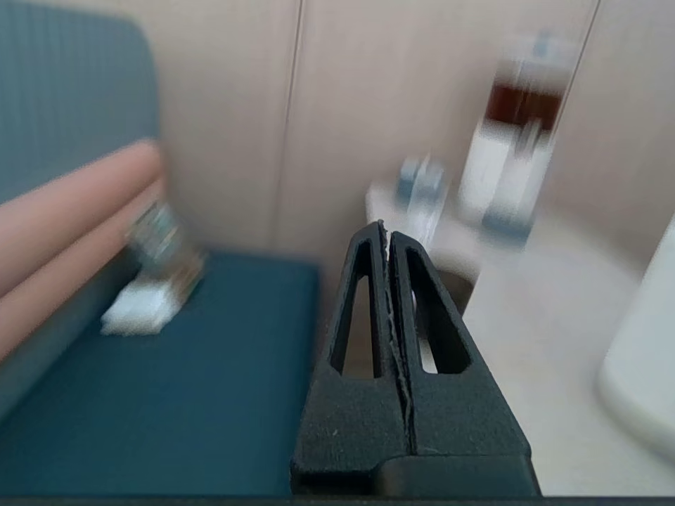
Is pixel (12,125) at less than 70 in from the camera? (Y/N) Y
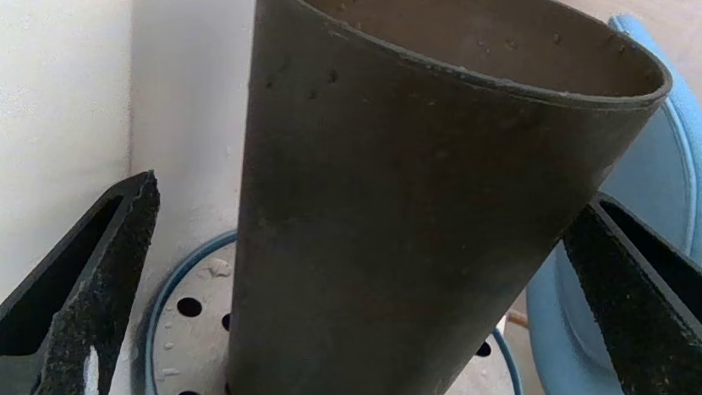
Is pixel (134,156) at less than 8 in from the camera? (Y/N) Y
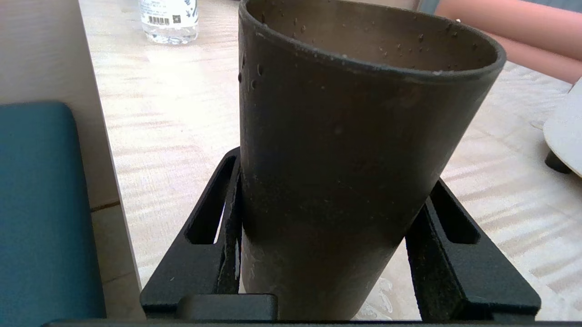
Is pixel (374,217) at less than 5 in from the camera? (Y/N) Y
